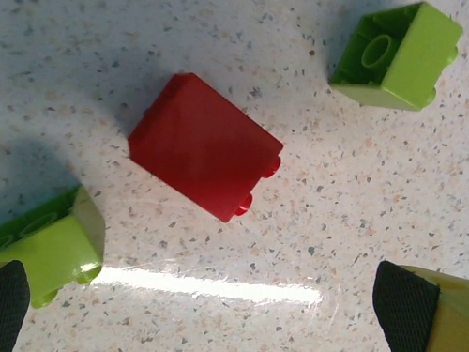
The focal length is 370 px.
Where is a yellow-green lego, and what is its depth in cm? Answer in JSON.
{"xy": [397, 54], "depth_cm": 12.0}
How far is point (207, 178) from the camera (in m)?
0.113
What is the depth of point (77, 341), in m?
0.148
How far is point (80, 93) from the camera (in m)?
0.131
